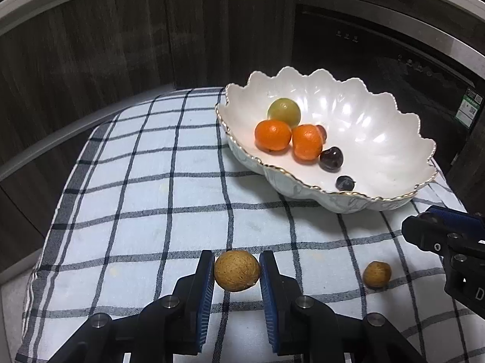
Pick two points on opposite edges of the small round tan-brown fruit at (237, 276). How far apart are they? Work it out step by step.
Actual size ≈ 2.0 cm
Edges: (237, 250), (237, 291)
Apparent size = 291 − 250 = 41 px
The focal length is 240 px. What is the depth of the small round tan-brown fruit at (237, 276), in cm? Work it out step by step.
Depth = focal length × actual size / apparent size = 240 × 2.0 / 41 = 11.7 cm
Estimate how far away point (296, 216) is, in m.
0.243
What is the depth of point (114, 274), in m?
0.196
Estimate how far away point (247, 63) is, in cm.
66.6
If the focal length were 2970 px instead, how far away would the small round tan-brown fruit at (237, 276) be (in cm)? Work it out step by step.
Depth = focal length × actual size / apparent size = 2970 × 2.0 / 41 = 144.9 cm
